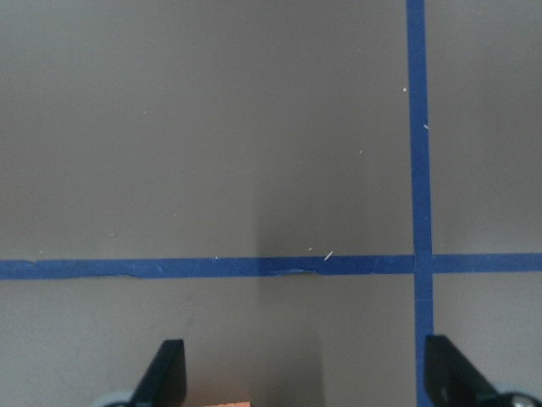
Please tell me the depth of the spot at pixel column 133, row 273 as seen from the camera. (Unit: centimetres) roughly 19.6 centimetres
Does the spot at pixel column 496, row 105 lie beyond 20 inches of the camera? nope
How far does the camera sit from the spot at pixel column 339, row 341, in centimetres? roughly 20.2 centimetres
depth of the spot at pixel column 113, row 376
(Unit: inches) roughly 7.7 inches
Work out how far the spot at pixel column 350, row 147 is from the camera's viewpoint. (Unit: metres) roughly 0.204 metres
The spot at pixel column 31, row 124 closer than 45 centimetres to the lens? yep
